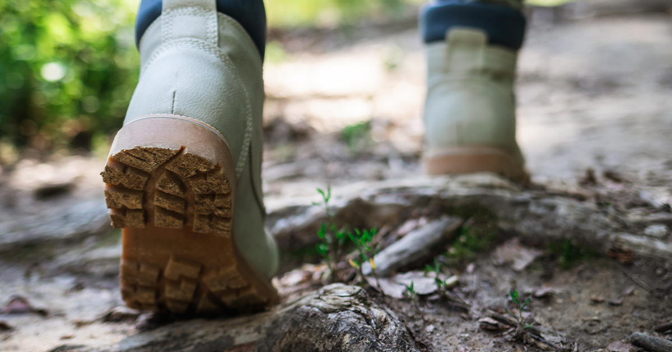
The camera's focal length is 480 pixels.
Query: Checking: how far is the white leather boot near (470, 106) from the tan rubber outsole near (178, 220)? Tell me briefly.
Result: Looks like 11.2 inches.
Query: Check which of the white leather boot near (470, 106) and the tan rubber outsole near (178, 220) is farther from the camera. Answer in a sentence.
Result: I'd go with the white leather boot.
